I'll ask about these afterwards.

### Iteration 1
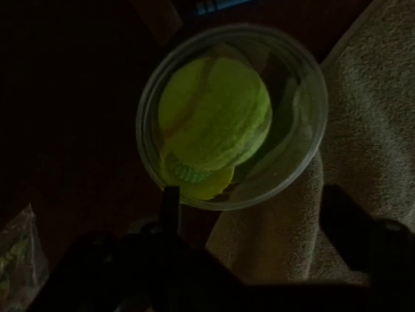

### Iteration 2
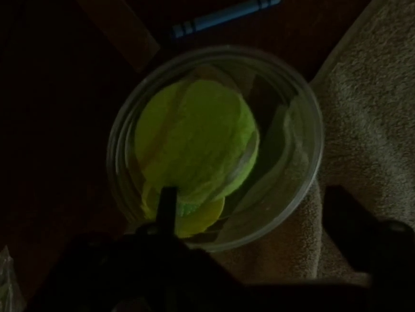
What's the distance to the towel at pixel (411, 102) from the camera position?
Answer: The towel at pixel (411, 102) sits about 11.4 in away.
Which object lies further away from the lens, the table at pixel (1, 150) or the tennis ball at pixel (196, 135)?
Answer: That would be the table.
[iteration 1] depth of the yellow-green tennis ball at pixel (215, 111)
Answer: 6.7 in or so.
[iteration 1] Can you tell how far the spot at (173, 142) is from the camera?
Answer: The camera is 7.0 in from the spot at (173, 142).
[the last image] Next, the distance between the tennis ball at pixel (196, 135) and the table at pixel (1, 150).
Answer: About 6.2 in, straight-line.
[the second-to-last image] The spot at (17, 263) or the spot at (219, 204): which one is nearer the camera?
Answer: The spot at (219, 204) is closer to the camera.
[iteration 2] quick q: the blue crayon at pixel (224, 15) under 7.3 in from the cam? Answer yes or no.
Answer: No.
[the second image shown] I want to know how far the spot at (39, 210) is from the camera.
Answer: Roughly 10.2 in.
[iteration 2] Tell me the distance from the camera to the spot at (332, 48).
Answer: Looks like 10.3 in.
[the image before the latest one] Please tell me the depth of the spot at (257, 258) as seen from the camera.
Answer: I'd estimate 13.7 in.
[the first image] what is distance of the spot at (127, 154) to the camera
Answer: 11.2 in.
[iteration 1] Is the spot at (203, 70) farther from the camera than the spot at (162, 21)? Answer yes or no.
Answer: No.
